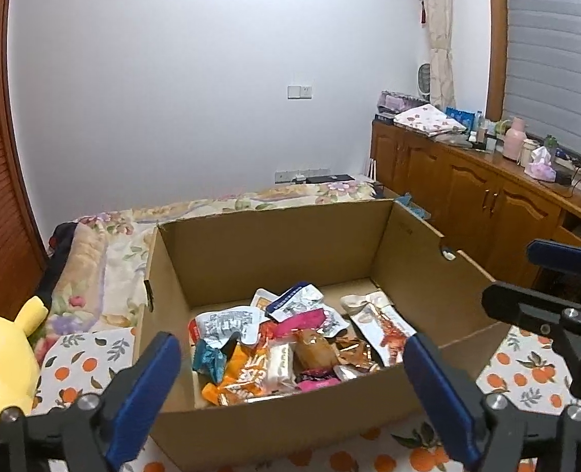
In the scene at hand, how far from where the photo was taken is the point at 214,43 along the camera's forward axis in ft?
5.381

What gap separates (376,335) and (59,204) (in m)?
2.230

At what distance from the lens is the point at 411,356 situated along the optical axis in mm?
104

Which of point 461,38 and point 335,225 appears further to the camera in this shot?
point 461,38

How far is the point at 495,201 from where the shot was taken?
4.281 feet

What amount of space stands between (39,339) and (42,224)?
5.781 ft

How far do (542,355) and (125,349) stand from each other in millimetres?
541

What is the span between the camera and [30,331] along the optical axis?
486 mm

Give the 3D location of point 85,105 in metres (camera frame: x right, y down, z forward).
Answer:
(-1.270, -0.830, 1.527)

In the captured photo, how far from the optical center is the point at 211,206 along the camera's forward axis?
4.329ft

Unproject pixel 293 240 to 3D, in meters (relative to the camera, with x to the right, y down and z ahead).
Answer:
(0.004, 0.005, 0.393)

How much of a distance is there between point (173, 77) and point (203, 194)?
82.3 centimetres

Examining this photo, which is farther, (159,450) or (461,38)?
(461,38)

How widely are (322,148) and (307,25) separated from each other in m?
0.910

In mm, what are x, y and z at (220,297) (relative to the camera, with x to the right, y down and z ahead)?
(-91, 80, 399)

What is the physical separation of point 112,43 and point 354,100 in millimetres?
1695

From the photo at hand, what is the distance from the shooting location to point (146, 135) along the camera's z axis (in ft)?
5.840

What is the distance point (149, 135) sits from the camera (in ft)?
5.860

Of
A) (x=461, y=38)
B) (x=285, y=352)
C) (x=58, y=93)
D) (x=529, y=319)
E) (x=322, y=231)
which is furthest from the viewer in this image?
(x=461, y=38)

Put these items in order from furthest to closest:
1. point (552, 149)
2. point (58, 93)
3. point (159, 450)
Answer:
point (58, 93) → point (552, 149) → point (159, 450)

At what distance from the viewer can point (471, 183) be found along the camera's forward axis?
1450 millimetres

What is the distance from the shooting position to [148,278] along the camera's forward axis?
0.249 metres

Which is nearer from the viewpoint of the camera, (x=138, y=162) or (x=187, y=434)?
(x=187, y=434)
